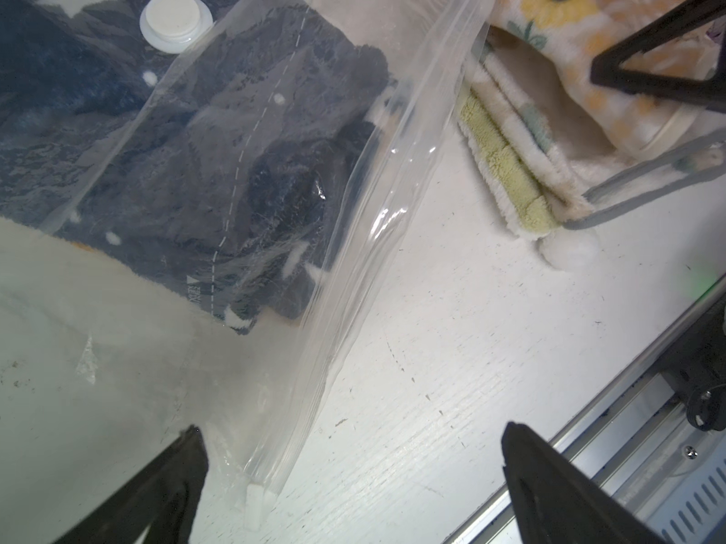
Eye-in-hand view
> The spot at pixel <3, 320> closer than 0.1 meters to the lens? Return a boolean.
False
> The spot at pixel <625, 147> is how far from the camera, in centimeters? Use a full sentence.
From the lens, the spot at pixel <625, 147> is about 22 centimeters away.
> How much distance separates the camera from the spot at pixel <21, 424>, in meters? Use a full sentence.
From the viewpoint of this photo, the spot at pixel <21, 424> is 0.24 meters away.
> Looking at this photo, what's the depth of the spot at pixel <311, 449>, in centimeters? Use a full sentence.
The estimated depth of the spot at pixel <311, 449> from the camera is 25 centimeters.
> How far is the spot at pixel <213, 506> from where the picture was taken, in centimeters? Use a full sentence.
The range from the camera to the spot at pixel <213, 506> is 24 centimeters.
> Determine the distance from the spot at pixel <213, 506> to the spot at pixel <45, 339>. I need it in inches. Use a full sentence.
The real-world distance between the spot at pixel <213, 506> and the spot at pixel <45, 339> is approximately 7 inches.
